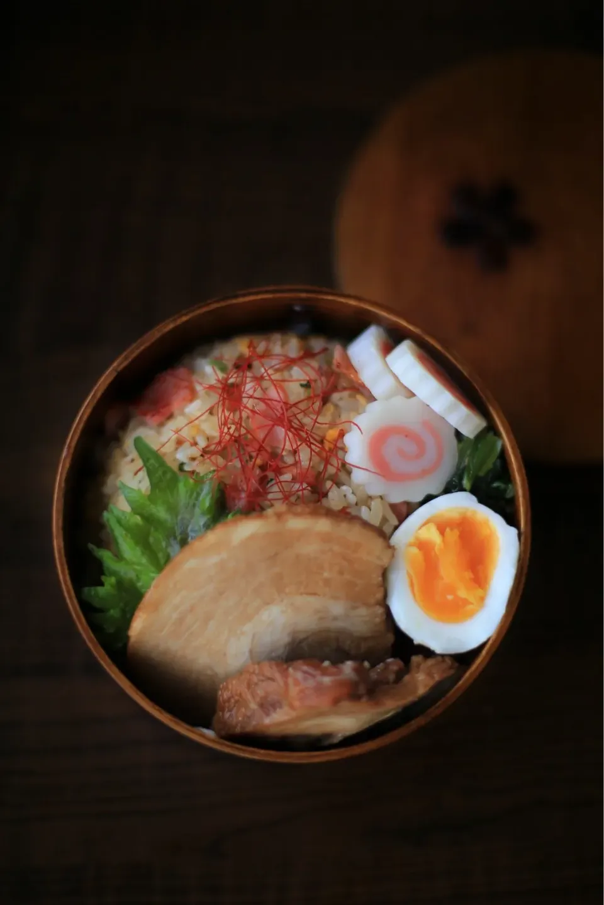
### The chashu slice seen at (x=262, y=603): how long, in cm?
around 8.2cm

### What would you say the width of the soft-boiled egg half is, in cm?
3.5cm or so.

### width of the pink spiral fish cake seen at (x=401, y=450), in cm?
Maybe 3.5cm.

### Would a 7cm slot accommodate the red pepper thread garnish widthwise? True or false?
True.

